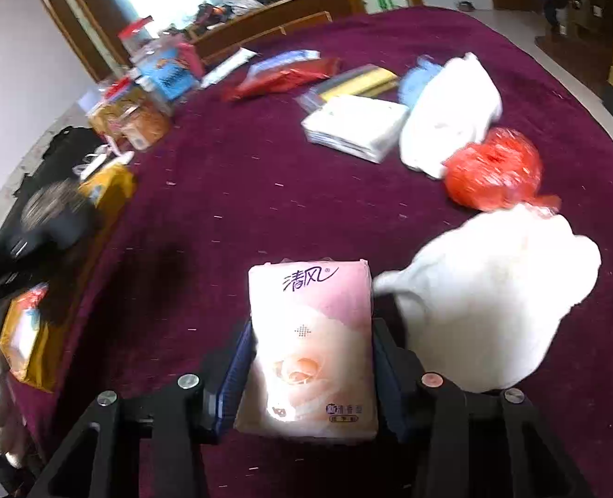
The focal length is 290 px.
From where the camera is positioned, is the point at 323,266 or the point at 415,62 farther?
the point at 415,62

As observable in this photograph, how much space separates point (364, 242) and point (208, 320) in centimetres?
11.0

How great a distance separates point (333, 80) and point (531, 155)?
0.745ft

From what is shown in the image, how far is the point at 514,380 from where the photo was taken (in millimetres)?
83

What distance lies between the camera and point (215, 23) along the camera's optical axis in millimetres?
948

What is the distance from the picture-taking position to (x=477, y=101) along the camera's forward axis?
143mm

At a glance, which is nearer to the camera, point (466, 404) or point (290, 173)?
point (466, 404)

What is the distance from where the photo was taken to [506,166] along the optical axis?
0.117 meters

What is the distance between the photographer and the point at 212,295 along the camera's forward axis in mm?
185

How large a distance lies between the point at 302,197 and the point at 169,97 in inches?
19.57

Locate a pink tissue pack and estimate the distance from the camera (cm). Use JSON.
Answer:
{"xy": [309, 347], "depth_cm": 9.9}

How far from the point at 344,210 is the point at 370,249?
37mm

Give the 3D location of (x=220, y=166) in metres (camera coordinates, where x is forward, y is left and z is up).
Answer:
(0.282, 0.090, 0.087)

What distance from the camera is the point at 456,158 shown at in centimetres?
13.9

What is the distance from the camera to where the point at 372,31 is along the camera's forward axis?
0.412 m

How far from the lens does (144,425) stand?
60 mm

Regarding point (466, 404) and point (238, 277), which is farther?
point (238, 277)

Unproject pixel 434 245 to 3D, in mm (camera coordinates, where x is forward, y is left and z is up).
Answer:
(139, -67, 2)
